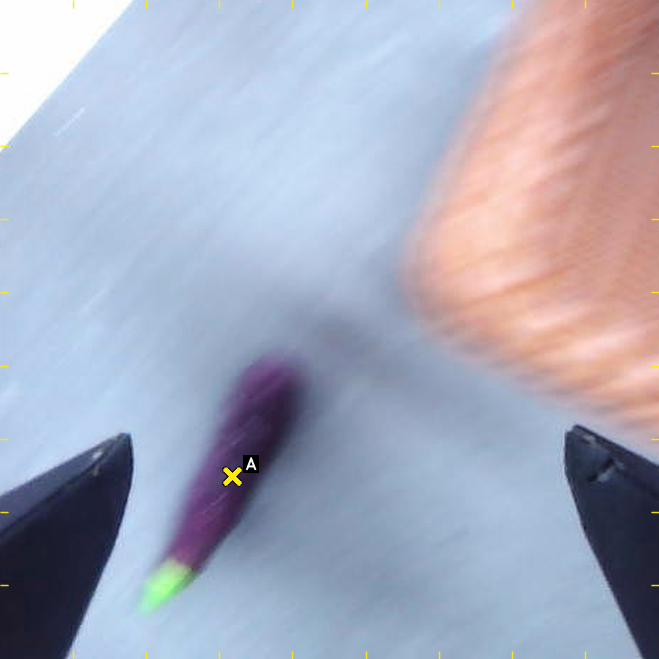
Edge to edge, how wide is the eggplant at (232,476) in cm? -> 3.8 cm
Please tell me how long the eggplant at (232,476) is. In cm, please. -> 15.6 cm
